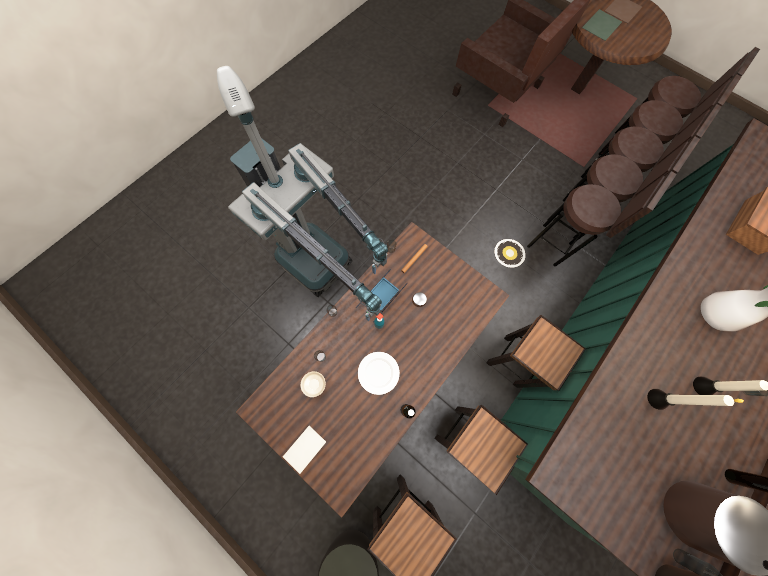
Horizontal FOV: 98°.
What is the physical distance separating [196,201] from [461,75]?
3259mm

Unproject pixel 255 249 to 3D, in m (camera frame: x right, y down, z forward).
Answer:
(-1.219, -0.365, 3.168)

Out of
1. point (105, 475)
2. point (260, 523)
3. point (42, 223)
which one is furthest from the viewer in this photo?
point (42, 223)

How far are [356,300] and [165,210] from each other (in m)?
2.359

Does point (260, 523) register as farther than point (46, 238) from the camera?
No

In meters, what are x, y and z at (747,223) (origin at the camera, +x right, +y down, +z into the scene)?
(2.208, -0.392, 2.029)

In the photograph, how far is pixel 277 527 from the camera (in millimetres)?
2500

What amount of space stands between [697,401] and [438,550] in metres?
1.566

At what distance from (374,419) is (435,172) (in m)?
2.552

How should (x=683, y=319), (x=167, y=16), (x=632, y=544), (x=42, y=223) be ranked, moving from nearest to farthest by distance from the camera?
(x=632, y=544) → (x=683, y=319) → (x=167, y=16) → (x=42, y=223)

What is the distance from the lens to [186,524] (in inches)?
90.76

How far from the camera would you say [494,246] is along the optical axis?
3.250 m

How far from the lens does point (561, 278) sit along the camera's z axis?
3170 millimetres

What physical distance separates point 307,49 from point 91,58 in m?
2.239

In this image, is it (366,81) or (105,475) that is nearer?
(105,475)

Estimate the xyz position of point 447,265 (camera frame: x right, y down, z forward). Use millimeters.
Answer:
(444, -157, 2335)

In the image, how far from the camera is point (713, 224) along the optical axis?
218.6 cm

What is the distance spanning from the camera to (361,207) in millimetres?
3337

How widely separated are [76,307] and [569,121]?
17.259ft

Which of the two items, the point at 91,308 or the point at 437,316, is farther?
the point at 91,308

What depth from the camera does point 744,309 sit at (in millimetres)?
1798

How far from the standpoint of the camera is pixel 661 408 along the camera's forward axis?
5.915ft

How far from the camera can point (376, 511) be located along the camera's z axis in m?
2.444
